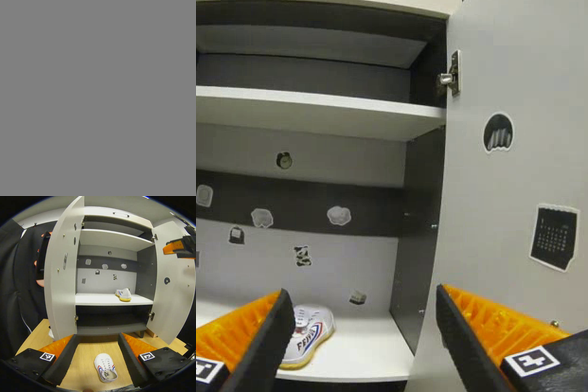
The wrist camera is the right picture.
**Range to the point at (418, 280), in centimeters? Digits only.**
50.3

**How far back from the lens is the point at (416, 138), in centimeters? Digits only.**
55.5

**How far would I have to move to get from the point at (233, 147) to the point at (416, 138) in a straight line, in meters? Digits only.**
0.379

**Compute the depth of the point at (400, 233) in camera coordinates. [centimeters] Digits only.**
63.1

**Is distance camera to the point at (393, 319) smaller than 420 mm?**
no

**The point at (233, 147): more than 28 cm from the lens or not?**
yes

